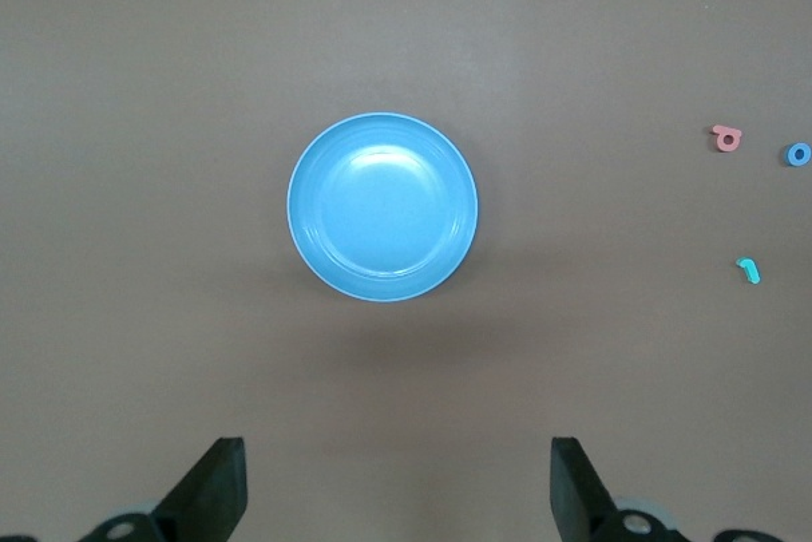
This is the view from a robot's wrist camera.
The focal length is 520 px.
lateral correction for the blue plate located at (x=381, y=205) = left
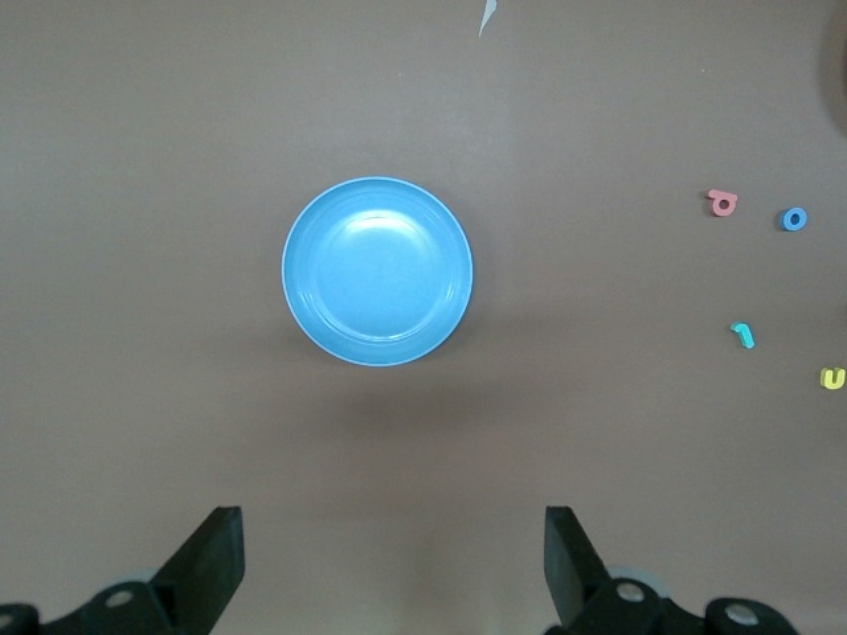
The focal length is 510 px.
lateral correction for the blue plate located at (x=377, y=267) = left
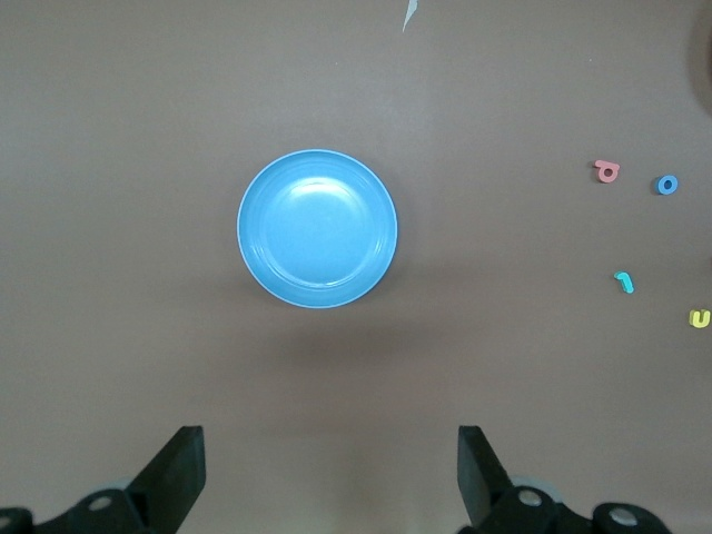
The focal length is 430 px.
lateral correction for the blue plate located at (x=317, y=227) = left
